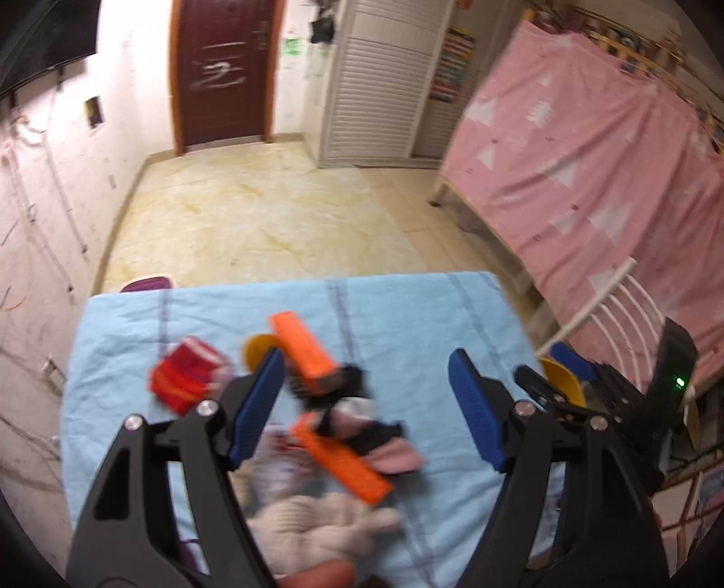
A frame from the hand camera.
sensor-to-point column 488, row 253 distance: 1.68m.
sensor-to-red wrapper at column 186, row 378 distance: 0.20m.
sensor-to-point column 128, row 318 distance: 0.23m.
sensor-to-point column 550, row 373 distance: 0.46m.
